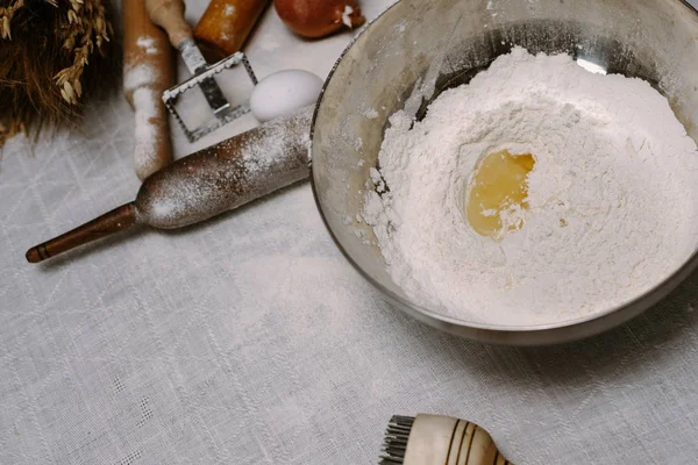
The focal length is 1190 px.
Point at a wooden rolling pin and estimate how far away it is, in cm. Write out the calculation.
Position in the image: (204, 184)
Edge pixels: (27, 258), (308, 133)
Apparent span = sqrt((308 - 27)^2 + (258 - 133)^2) = 308 px
Actual span ≈ 21.7 cm
Depth = focal length * actual span / apparent span = 1190 * 21.7 / 308 = 83.8 cm
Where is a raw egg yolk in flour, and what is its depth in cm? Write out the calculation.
Position in the image: (498, 193)
Edge pixels: (485, 236), (511, 154)
Apparent span = sqrt((511 - 485)^2 + (236 - 154)^2) = 86 px
Actual span ≈ 5.8 cm
Depth = focal length * actual span / apparent span = 1190 * 5.8 / 86 = 80.3 cm
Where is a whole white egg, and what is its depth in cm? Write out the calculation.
Position in the image: (284, 93)
Edge pixels: (250, 107), (321, 79)
Apparent span = sqrt((321 - 250)^2 + (107 - 79)^2) = 76 px
Actual span ≈ 5.5 cm
Depth = focal length * actual span / apparent span = 1190 * 5.5 / 76 = 86.1 cm
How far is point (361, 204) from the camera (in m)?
0.789
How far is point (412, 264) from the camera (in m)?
0.766
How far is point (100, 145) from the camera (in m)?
0.907
